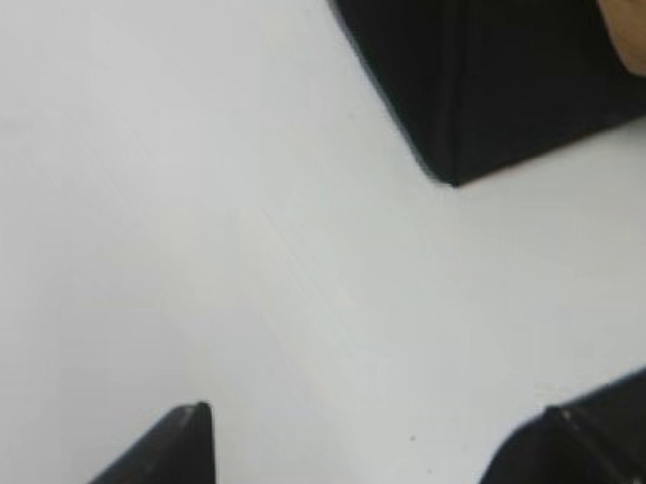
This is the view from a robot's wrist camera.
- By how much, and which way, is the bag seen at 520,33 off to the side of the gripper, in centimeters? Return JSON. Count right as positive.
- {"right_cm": 6.1}
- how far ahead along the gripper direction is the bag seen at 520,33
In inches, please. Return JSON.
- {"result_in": 8.6}
